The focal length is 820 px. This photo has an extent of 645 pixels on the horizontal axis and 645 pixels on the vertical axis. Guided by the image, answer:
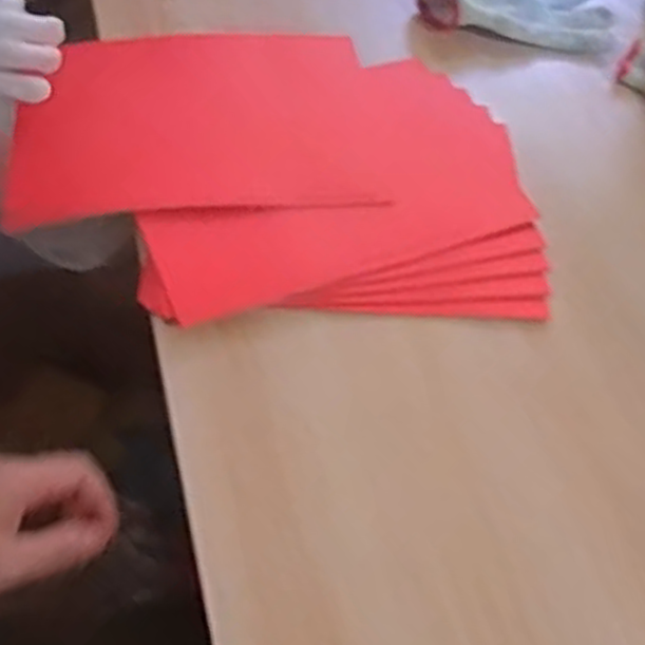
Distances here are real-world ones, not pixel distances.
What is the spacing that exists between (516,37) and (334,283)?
0.349 metres

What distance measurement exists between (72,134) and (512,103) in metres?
0.384

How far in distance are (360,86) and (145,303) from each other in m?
0.280

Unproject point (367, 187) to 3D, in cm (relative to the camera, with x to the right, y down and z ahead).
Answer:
(3.6, -10.7, 63.8)

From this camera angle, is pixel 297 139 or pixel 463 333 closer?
pixel 463 333

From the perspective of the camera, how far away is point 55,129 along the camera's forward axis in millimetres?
633

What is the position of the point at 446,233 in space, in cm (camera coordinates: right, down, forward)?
(9.5, -6.8, 62.0)

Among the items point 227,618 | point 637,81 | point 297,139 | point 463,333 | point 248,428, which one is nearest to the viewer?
point 227,618

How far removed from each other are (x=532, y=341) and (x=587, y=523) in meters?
0.131

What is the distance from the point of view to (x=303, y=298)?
1.913 ft

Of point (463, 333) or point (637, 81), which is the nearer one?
point (463, 333)

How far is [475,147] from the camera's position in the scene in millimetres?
683

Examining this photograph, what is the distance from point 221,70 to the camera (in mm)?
674

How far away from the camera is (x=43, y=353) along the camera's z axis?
1.124m

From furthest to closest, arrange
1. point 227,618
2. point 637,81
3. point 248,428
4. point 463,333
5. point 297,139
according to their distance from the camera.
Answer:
point 637,81
point 297,139
point 463,333
point 248,428
point 227,618

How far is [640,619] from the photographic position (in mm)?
489

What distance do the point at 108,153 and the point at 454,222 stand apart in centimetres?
27.2

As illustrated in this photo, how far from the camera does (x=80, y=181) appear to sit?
611 millimetres

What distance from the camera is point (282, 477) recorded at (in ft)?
1.701

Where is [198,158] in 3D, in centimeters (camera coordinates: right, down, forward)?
(-9.6, -12.7, 62.6)

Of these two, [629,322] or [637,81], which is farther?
[637,81]

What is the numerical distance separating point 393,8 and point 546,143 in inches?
8.14

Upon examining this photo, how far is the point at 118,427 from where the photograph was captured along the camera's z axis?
1221mm
